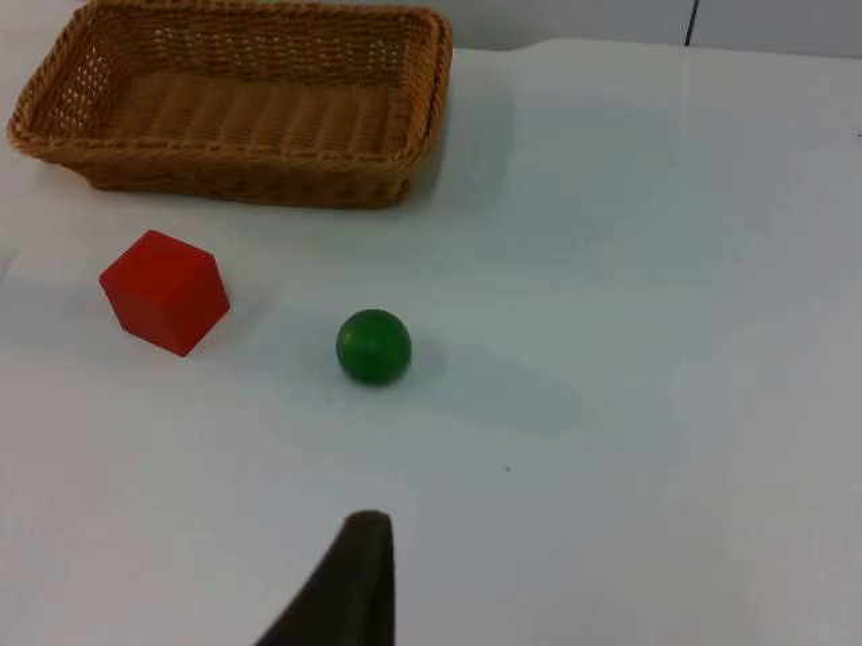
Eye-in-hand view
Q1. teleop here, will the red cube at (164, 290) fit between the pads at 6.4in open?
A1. yes

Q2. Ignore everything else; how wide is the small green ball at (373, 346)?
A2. 1.7in

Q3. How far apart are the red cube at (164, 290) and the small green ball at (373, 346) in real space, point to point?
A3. 4.9in

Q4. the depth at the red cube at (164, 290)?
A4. 18.5in

